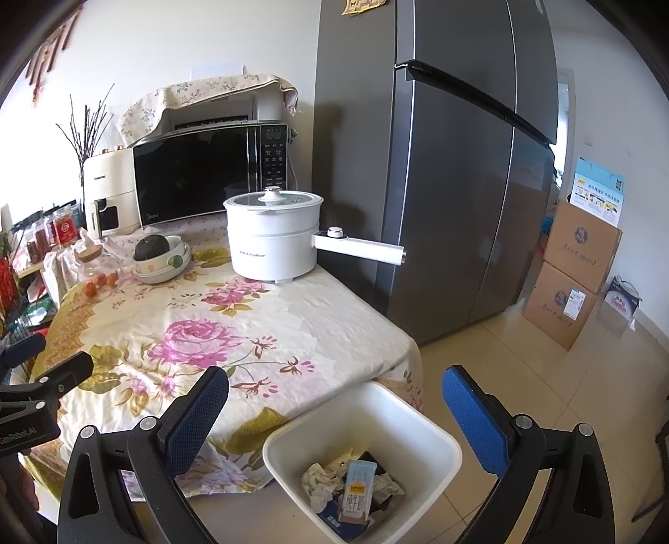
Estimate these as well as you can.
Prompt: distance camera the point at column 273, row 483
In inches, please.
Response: About 17.3 inches.

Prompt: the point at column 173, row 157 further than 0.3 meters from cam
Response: Yes.

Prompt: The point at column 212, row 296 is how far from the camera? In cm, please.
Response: About 51.5 centimeters.

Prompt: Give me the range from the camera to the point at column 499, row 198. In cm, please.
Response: About 63.1 centimeters.

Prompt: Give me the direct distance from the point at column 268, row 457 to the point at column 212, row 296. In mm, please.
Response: About 362 millimeters.

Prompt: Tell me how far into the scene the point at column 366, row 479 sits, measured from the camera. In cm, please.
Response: About 33.7 centimeters.

